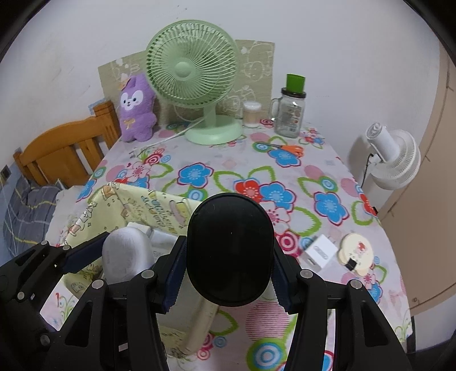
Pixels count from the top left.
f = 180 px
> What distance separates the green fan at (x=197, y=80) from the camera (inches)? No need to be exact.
It's roughly 11 in from the lens.
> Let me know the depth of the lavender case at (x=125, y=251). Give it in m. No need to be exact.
0.11 m or so.
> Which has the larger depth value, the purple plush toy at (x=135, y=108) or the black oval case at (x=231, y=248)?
It would be the purple plush toy.
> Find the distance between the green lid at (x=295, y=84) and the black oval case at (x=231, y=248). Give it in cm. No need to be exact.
Close to 45 cm.
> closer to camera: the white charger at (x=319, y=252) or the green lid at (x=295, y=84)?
Looks like the white charger.
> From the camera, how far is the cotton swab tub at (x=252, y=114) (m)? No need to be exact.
0.49 m or so.
